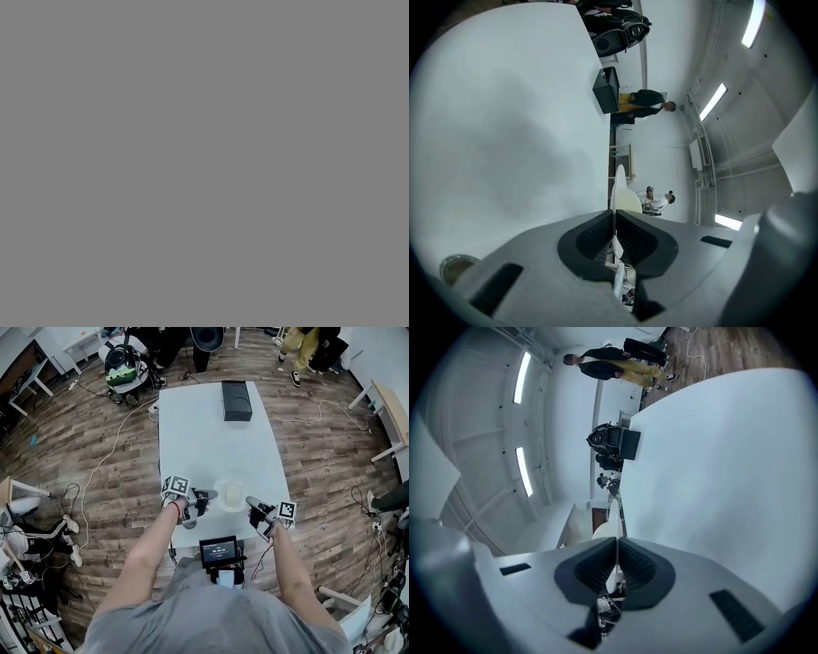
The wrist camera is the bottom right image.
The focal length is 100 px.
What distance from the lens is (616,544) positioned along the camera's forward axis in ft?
0.328

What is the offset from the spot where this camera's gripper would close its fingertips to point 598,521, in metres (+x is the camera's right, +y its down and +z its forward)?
(-0.797, 1.369, 4.055)

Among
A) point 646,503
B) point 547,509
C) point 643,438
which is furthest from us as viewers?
point 547,509

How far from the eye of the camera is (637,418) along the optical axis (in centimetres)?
44.3

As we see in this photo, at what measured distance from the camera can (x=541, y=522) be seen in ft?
8.619

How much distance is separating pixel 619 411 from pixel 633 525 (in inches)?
126.86

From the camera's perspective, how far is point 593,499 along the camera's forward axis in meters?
3.700

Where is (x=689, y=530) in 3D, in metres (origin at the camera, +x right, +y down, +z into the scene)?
(0.116, 0.064, 0.125)

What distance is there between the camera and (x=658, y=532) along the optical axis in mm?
208

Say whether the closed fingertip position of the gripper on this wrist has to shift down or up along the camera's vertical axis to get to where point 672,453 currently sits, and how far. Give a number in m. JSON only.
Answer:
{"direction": "up", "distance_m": 0.134}

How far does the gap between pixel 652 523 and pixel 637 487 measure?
0.185 metres

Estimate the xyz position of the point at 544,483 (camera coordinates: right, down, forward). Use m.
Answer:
(-2.444, -0.223, 2.858)

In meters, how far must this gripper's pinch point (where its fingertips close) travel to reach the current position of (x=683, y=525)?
0.126

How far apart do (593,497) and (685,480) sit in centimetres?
366.7

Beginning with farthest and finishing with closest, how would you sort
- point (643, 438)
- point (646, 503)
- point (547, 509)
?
point (547, 509)
point (643, 438)
point (646, 503)

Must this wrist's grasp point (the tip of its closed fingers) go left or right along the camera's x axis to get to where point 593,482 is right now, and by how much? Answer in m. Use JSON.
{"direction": "left", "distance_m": 0.796}

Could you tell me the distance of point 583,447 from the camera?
2772 millimetres

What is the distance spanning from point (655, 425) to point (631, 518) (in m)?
0.392

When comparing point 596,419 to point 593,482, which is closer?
point 596,419

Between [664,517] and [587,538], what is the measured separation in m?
5.065

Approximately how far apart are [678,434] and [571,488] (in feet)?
12.095

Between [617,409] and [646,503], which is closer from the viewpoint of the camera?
[646,503]

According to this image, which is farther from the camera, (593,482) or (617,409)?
(593,482)

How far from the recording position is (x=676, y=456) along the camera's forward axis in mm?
173

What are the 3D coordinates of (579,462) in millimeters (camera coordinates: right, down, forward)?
(-1191, -901, 2978)

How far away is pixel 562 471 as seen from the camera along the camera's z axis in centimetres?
305.3

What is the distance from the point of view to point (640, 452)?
398 mm
